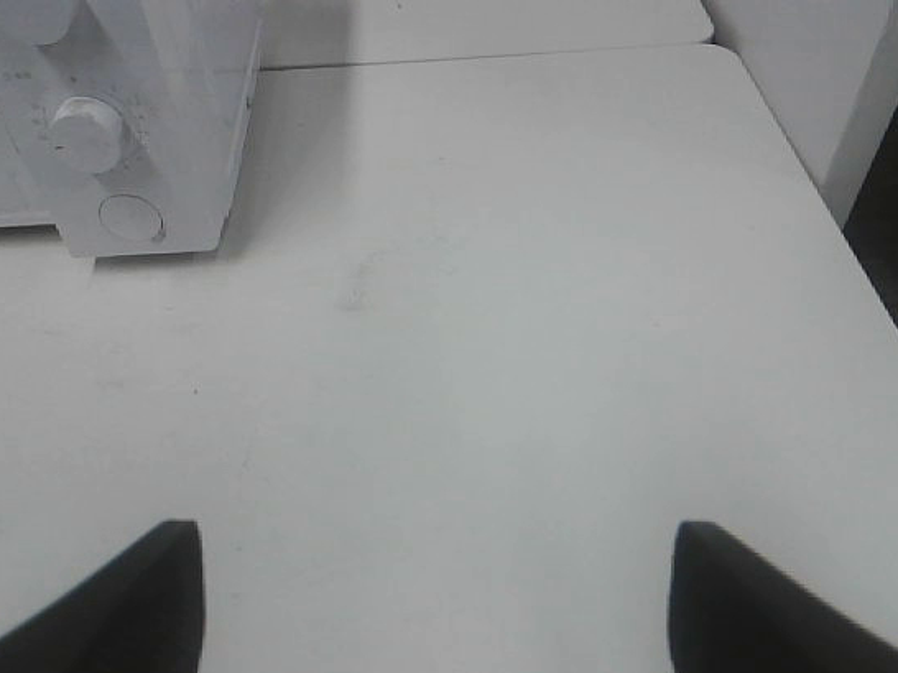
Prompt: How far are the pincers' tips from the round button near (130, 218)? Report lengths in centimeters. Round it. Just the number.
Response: 44

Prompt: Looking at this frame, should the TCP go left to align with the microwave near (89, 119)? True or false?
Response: true

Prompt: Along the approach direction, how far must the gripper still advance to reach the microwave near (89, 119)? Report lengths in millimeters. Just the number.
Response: 348

